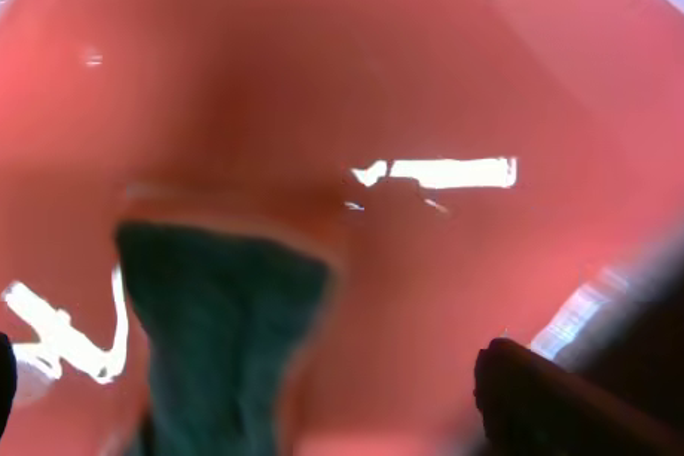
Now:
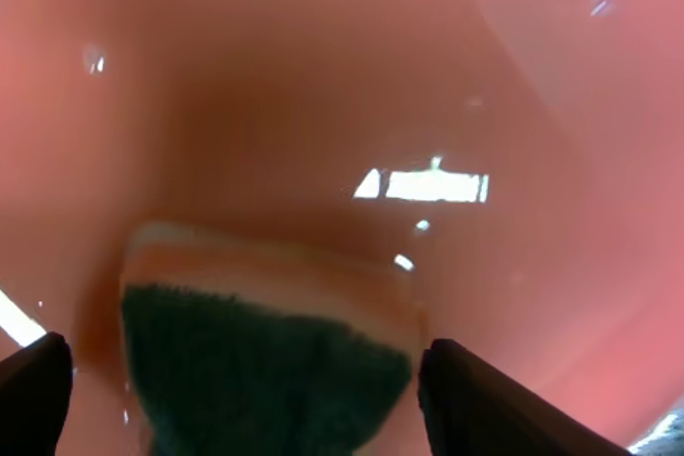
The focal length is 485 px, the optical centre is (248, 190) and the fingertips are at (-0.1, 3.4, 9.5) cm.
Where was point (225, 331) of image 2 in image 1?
[193, 250]
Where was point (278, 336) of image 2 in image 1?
[226, 250]
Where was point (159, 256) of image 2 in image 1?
[146, 203]
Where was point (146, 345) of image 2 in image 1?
[136, 264]
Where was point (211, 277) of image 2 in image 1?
[182, 216]
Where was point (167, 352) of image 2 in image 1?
[151, 268]
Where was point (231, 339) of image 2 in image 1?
[198, 255]
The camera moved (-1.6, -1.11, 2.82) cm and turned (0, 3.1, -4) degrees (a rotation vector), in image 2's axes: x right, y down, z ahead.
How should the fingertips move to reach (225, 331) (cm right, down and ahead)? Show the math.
Same point in image 1: (193, 250)
Lens distortion: small
Without the rotation = (193, 250) rotated by (0, -3.1, 4) degrees = (162, 246)
Parallax in y = 246 - 331 = -85 px
Pixels from centre = 246 - 190 = 56 px
Depth = (focal length · move down - pixels from centre · move ahead) / parallax = (485 · (-1.11) - 56 · 2.82) / (-85) = (-538.35 - 157.92) / (-85) = -696.27 / (-85) = 8.2 cm
Right of the camera = (x - centre x) · depth / focal length = (225 - 248) · 8.2 / 485 = -0.4 cm
Down from the camera = (y - centre y) · depth / focal length = (331 - 190) · 8.2 / 485 = 2.4 cm
From the fingertips = (right, down, depth) - fingertips = (-0.4, 2.4, 8.2) - (-0.1, 3.4, 9.5) = (-0.3, -1.0, -1.3) cm
Would closing now pinch that exact spot? maybe
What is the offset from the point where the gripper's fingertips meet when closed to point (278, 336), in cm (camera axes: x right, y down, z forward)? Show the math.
Same point in image 1: (226, 250)
Lens distortion: small
Without the rotation = (226, 250) rotated by (0, -3.1, 4) degrees = (195, 248)
Parallax in y = 248 - 336 = -88 px
Pixels from centre = 248 - 190 = 58 px
Depth = (focal length · move down - pixels from centre · move ahead) / parallax = (485 · (-1.11) - 58 · 2.82) / (-88) = (-538.35 - 163.56) / (-88) = -701.91 / (-88) = 8.0 cm
Right of the camera = (x - centre x) · depth / focal length = (278 - 248) · 8.0 / 485 = 0.5 cm
Down from the camera = (y - centre y) · depth / focal length = (336 - 190) · 8.0 / 485 = 2.4 cm
From the fingertips = (right, down, depth) - fingertips = (0.5, 2.4, 8.0) - (-0.1, 3.4, 9.5) = (0.6, -1.0, -1.5) cm
Would closing now pinch that exact spot? maybe
